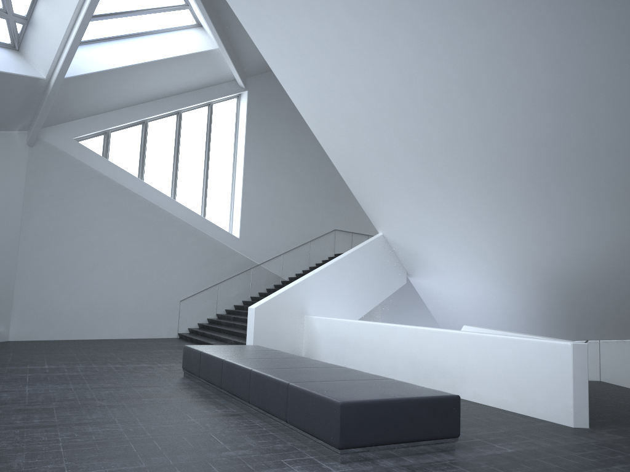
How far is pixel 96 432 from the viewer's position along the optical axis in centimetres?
582

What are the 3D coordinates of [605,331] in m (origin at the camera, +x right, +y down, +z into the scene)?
(6.21, 2.05, 11.68)

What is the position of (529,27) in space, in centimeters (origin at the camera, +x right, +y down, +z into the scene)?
(274, -266, 697)

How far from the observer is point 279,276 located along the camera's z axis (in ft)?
72.4

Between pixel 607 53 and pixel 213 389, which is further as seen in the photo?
pixel 213 389

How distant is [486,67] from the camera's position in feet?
26.6

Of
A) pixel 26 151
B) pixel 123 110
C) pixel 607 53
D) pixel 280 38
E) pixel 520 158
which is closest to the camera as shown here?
pixel 607 53

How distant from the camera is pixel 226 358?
27.0ft

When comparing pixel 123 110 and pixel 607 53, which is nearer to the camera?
pixel 607 53

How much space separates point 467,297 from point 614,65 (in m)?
10.6

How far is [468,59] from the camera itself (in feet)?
27.1

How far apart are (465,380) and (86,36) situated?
13.9 metres

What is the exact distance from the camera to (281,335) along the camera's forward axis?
44.5 ft

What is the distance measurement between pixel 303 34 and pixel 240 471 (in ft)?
30.0

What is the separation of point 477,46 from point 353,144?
6070mm

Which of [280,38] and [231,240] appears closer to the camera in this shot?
[280,38]

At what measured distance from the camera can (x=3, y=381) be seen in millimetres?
8734

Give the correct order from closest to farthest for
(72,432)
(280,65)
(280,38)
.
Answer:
(72,432), (280,38), (280,65)

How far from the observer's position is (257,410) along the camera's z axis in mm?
6852

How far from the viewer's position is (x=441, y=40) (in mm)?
8376

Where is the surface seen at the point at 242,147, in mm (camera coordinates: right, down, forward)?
(-2822, -3471, 21301)

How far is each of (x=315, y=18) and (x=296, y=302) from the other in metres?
6.91

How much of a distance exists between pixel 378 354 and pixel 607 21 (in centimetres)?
725
